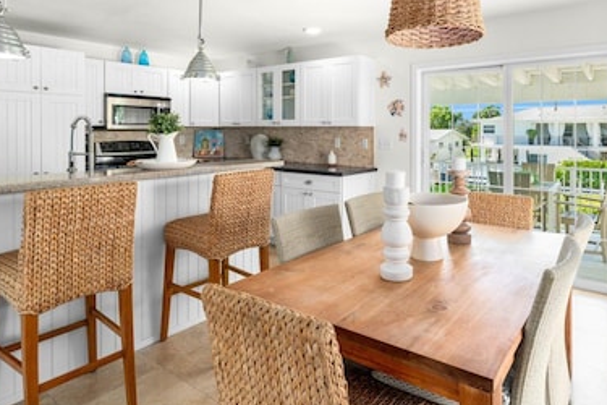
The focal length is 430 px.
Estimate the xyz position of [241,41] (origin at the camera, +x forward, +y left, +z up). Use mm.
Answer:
(4777, 642, 1803)

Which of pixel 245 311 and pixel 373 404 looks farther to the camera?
pixel 373 404

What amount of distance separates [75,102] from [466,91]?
12.2 ft

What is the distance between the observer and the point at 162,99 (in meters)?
5.16

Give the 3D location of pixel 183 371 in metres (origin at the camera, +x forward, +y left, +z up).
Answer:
(2.50, 0.60, -0.88)

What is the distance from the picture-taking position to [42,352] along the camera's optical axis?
2.41 meters

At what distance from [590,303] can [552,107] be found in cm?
154

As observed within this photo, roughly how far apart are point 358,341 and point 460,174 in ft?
3.73

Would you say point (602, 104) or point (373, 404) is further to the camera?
point (602, 104)

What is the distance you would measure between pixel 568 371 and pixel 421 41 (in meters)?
1.71

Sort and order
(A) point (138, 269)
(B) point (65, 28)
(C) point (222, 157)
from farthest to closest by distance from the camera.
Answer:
(C) point (222, 157) > (B) point (65, 28) > (A) point (138, 269)

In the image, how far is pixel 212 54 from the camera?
5.67 meters

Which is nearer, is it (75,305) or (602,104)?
(75,305)

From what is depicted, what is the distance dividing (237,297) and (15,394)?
6.19 ft

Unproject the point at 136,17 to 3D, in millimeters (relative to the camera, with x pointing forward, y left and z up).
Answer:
(3918, 1428, 1652)

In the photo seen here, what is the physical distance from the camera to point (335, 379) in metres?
0.91

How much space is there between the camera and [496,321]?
116 centimetres

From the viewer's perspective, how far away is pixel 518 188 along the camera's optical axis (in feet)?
11.5

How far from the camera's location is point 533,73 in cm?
326

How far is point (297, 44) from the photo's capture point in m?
4.85

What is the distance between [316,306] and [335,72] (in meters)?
3.39

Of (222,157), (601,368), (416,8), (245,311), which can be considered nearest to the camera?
(245,311)

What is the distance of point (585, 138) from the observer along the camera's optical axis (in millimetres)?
3072
